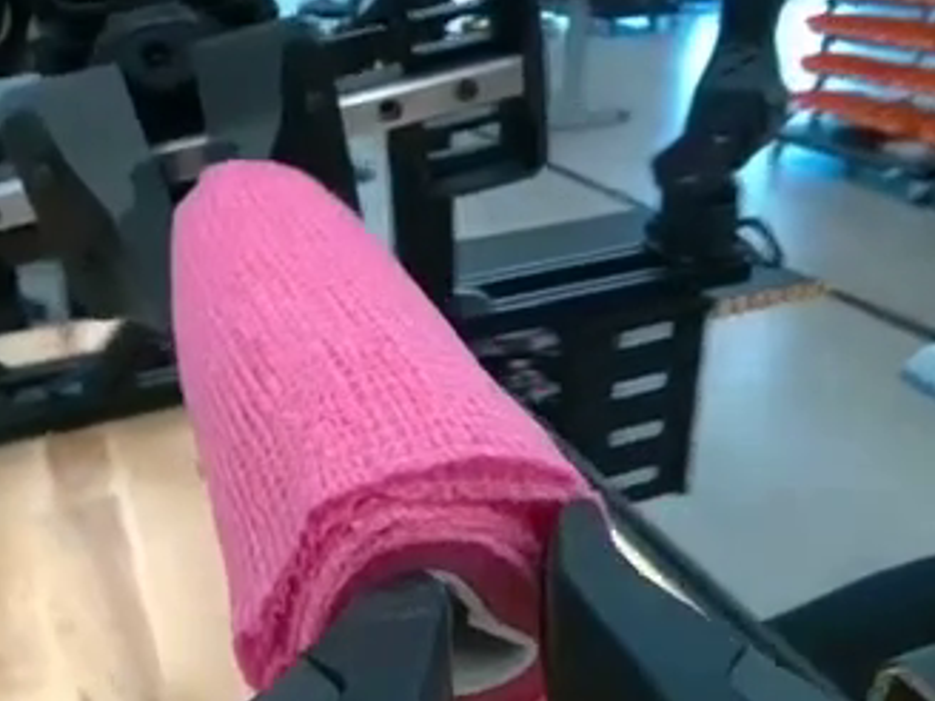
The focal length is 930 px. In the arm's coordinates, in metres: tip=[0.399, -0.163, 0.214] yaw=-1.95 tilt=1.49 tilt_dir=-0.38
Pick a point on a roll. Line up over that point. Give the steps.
Roll: pixel (326, 377)
Where the gripper would land: (503, 574)
Error right in the image ≈ -0.021 m
Error up in the image ≈ 0.022 m
Image right, in the arm's axes = (cos(yaw), sin(yaw)) = (cos(-1.95), sin(-1.95)) = (-0.370, -0.929)
Image up, in the arm's axes = (-sin(yaw), cos(yaw)) = (0.929, -0.370)
Move = error right × image right + error up × image up = -0.021 × (-0.370, -0.929) + 0.022 × (0.929, -0.370) = (0.028, 0.011) m
New position = tip + move = (0.399, -0.163) + (0.028, 0.011) = (0.427, -0.152) m
Distance to move = √(0.028² + 0.011²) = 0.030 m
Lined up before moving (within 0.02 m)? 0.030 ≥ 0.02, so no
